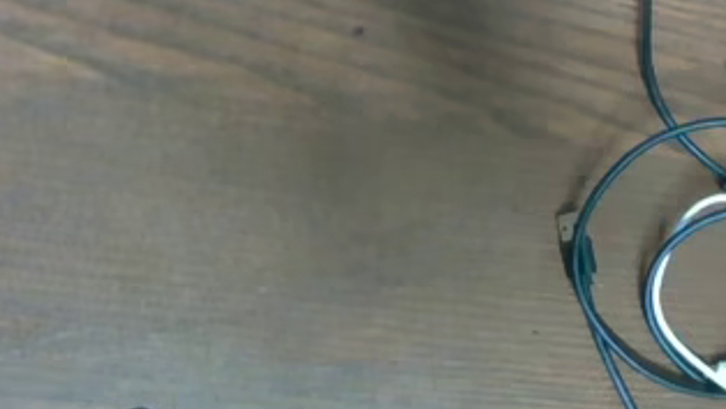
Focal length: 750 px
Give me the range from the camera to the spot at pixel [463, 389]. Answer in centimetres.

From the viewpoint of this photo, the spot at pixel [463, 389] is 32.2 cm away.

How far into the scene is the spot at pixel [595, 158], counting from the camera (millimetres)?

Looking through the camera, the spot at pixel [595, 158] is about 351 mm away.

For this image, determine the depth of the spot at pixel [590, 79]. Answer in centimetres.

In camera coordinates, the spot at pixel [590, 79] has a depth of 36.1 cm.

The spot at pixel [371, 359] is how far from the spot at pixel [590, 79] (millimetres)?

As the crow flies, the spot at pixel [590, 79] to the spot at pixel [371, 359] is 172 mm.

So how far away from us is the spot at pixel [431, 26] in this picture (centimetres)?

The spot at pixel [431, 26] has a depth from the camera of 35.9 cm.

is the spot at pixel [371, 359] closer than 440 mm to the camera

Yes

